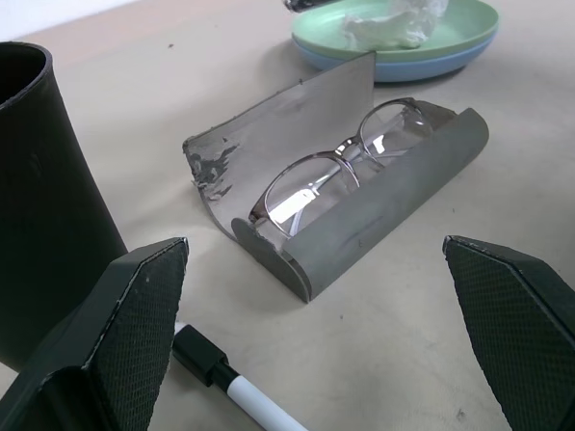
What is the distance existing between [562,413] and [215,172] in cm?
19.1

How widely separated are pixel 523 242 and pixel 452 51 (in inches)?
6.61

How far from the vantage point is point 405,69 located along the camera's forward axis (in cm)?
29.6

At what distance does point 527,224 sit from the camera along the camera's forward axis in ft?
0.671

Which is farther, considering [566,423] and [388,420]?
[388,420]

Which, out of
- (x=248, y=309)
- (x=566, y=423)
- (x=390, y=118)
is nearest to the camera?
(x=566, y=423)

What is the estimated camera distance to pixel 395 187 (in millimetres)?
193

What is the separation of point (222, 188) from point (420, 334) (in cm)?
13.4

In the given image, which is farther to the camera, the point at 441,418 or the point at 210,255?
the point at 210,255

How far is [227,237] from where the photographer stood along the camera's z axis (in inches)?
8.57

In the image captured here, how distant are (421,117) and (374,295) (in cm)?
13.3

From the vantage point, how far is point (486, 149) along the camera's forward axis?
25.4 centimetres

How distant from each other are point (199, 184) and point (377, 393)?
0.472ft

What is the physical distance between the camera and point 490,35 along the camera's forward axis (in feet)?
0.971

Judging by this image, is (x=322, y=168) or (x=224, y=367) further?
(x=322, y=168)

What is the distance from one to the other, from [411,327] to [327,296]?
4.0 centimetres

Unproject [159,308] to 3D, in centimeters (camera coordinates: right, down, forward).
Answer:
(-2.8, 2.0, 8.2)

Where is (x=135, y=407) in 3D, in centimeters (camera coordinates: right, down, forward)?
(-2.8, 3.5, 6.8)

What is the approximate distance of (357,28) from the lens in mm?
330

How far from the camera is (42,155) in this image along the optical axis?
4.05 inches

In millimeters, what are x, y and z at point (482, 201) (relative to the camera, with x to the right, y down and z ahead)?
(114, -8, 221)

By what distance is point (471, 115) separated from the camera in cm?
22.7

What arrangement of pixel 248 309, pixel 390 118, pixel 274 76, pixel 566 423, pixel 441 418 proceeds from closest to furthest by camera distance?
1. pixel 566 423
2. pixel 441 418
3. pixel 248 309
4. pixel 390 118
5. pixel 274 76
